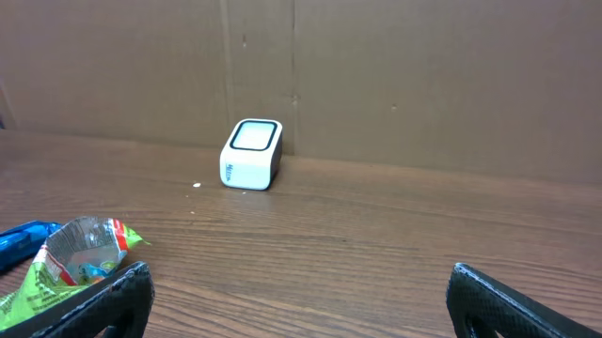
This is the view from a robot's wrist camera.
From the hand's current position, the green packet at pixel (82,253) is to the left.
Judging by eye, the blue packet at pixel (22,239) is 35 centimeters from the camera.
Measured left/right from the fingertips, the blue packet at pixel (22,239) sits 32 centimeters left.
